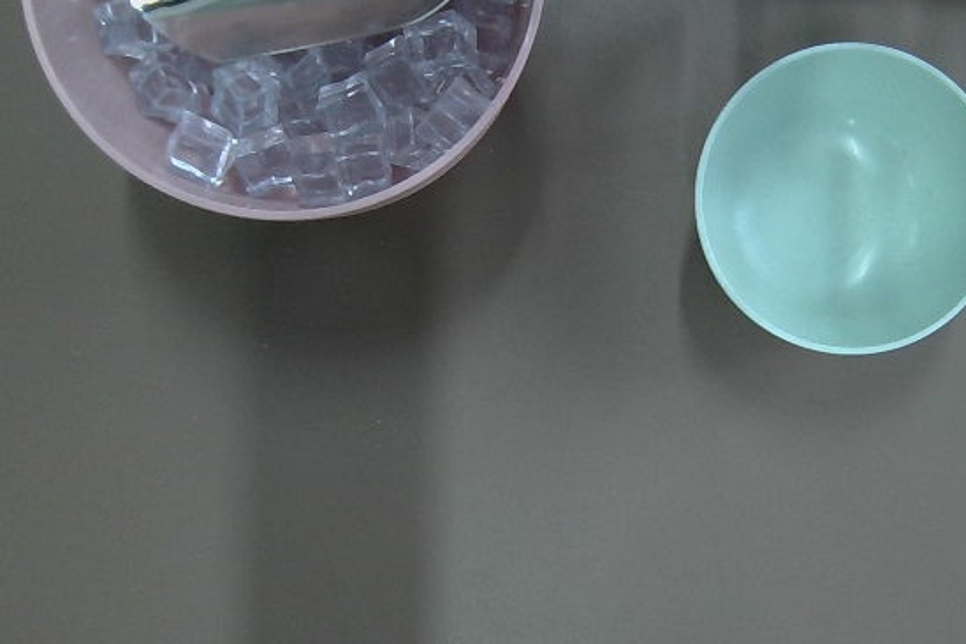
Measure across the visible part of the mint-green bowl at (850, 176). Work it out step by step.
Actual size ≈ 13.5 cm
Opposite edges: (850, 43), (850, 352)
Size in pixels = 352 − 43 = 309 px
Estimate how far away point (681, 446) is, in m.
0.407
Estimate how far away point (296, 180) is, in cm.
35.6
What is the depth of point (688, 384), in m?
0.407
